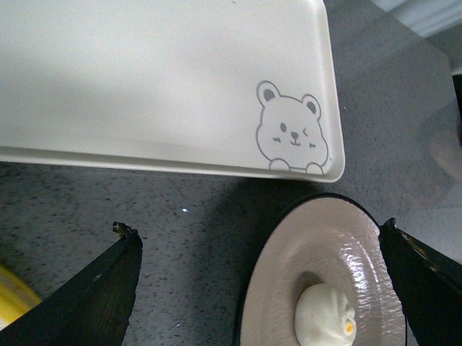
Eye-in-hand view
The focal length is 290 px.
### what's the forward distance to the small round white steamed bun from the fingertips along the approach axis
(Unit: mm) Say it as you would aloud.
sixty-three millimetres

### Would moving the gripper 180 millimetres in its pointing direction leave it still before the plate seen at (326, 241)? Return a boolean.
false

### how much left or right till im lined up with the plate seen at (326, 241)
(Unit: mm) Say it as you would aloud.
right: eighty-one millimetres

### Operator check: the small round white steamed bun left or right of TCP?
right

